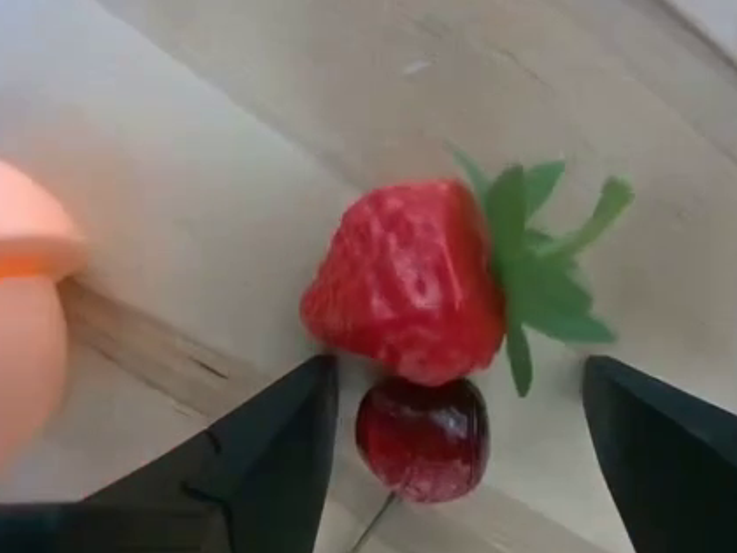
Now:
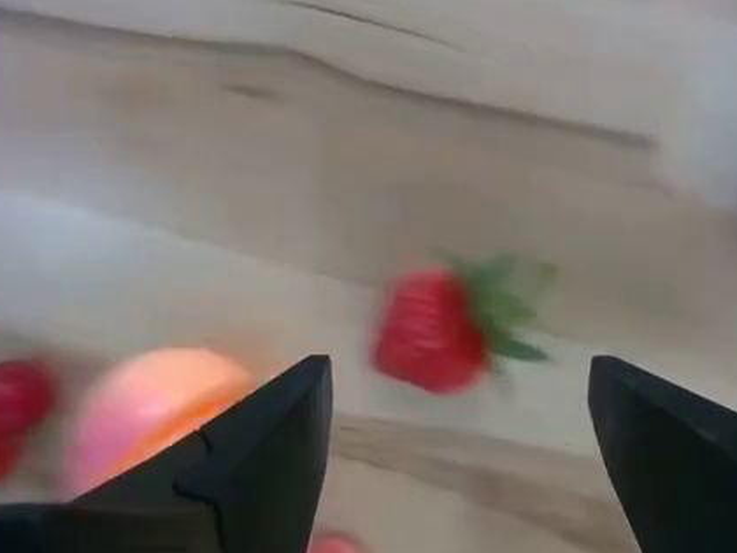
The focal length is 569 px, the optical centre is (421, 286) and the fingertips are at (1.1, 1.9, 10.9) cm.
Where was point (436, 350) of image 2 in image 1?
[429, 307]
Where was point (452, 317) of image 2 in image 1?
[465, 256]
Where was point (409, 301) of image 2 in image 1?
[401, 219]
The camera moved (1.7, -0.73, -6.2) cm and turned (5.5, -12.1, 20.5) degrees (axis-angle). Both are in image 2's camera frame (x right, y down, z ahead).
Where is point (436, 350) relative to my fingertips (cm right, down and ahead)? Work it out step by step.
In image 1: (429, 307)
Lens distortion: small
Without the rotation = (429, 307) rotated by (-5.5, 12.1, -20.5) degrees = (567, 336)
Shift in x = 567 - 436 = 131 px
Pixels from centre = 567 - 421 = 146 px
Depth = (focal length * move right - pixels from centre * move ahead) / shift = (569 * 1.7 - 146 * (-6.2)) / 131 = (967.3 - (-905.2)) / 131 = 1872.5 / 131 = 14.3 cm
Right of the camera = (x - centre x) * depth / focal length = (436 - 421) * 14.3 / 569 = 0.4 cm
Down from the camera = (y - centre y) * depth / focal length = (350 - 286) * 14.3 / 569 = 1.6 cm
Offset = (right, down, depth) - fingertips = (0.4, 1.6, 14.3) - (1.1, 1.9, 10.9) = (-0.7, -0.3, 3.4) cm
Between the fingers? no
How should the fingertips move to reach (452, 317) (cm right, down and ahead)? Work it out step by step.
In image 1: (465, 256)
Lens distortion: small
Without the rotation = (465, 256) rotated by (-5.5, 12.1, -20.5) degrees = (583, 274)
Shift in x = 583 - 452 = 131 px
Pixels from centre = 583 - 421 = 162 px
Depth = (focal length * move right - pixels from centre * move ahead) / shift = (569 * 1.7 - 162 * (-6.2)) / 131 = (967.3 - (-1004.4)) / 131 = 1971.7 / 131 = 15.1 cm
Right of the camera = (x - centre x) * depth / focal length = (452 - 421) * 15.1 / 569 = 0.8 cm
Down from the camera = (y - centre y) * depth / focal length = (317 - 286) * 15.1 / 569 = 0.8 cm
Offset = (right, down, depth) - fingertips = (0.8, 0.8, 15.1) - (1.1, 1.9, 10.9) = (-0.3, -1.1, 4.2) cm
Between the fingers? no
